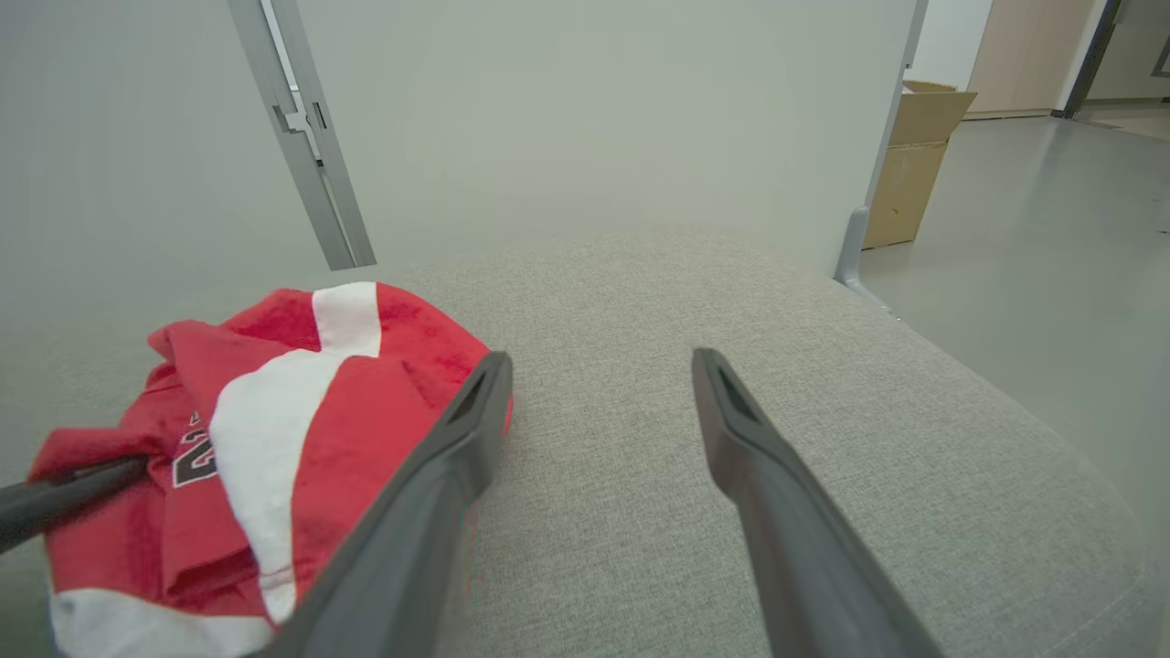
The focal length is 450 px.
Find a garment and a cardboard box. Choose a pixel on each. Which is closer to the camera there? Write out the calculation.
Garment: at (278, 419), depth ≈ 16.1 cm
Cardboard box: at (932, 108), depth ≈ 116.8 cm
Compare the depths: 16.1 < 116.8
Closer to the camera: garment
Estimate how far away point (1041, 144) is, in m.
2.28
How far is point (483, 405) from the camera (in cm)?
8.8
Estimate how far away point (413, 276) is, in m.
0.43
